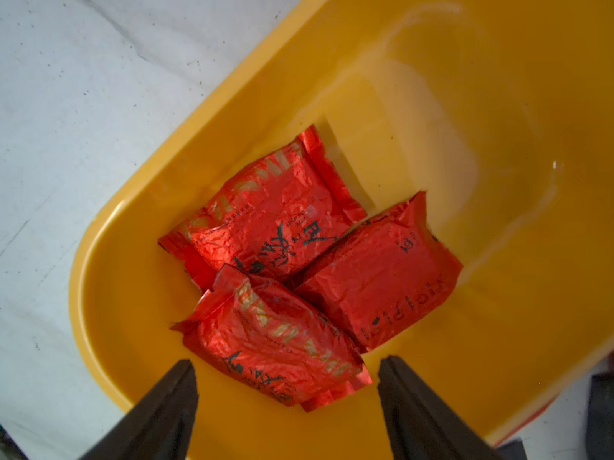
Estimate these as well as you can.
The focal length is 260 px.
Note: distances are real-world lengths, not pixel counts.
Give me the direct distance from the spot at pixel 338,273 to the spot at pixel 286,353. ~4.6 cm
Estimate the distance that separates the spot at pixel 260,283 and the spot at pixel 354,255. ~5.1 cm
From where this photo was taken, how far away is the spot at pixel 260,283? ~11.9 cm
distance from camera to the spot at pixel 354,255? ~13.9 cm
depth check: the spot at pixel 286,353 beyond the spot at pixel 154,404? Reply YES or NO. YES
How far does the spot at pixel 338,273 lie from the point of view of this shot? ~13.9 cm
